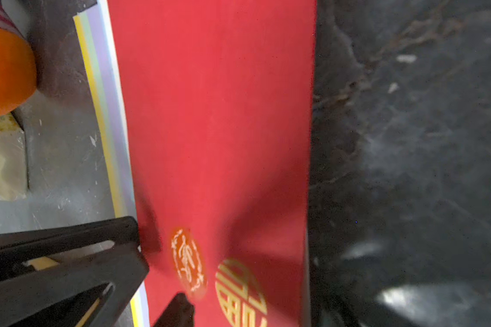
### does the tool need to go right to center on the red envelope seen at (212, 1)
no

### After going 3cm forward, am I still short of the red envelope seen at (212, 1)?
yes

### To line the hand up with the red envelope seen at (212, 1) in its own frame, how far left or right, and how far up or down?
left: 1.8cm / up: 8.3cm

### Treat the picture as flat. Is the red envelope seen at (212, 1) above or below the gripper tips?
above

